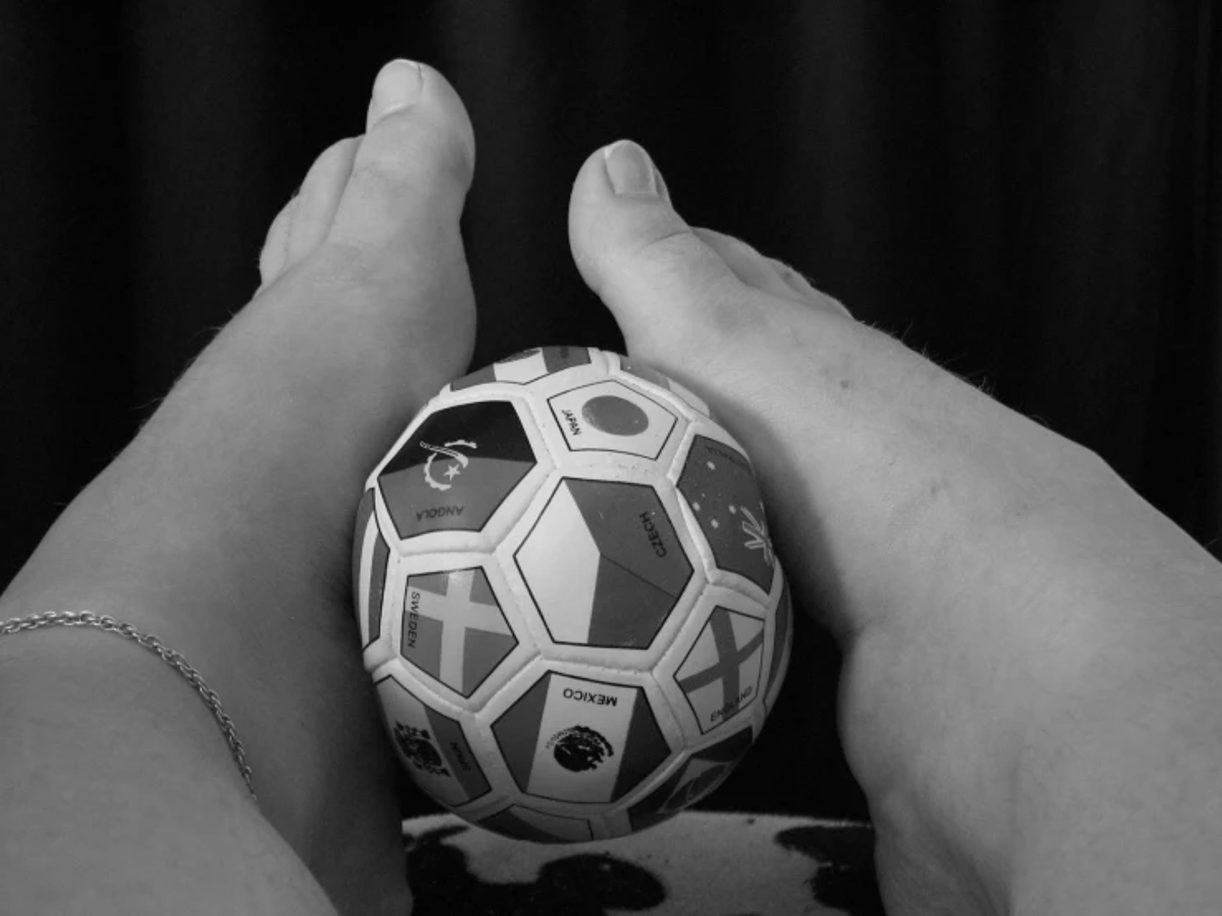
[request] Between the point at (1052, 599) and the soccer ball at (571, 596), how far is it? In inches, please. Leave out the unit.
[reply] 4.9
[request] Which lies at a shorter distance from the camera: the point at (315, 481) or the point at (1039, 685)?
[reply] point at (1039, 685)
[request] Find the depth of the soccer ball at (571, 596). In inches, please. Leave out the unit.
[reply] 19.4
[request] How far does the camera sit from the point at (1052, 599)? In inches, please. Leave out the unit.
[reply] 19.5
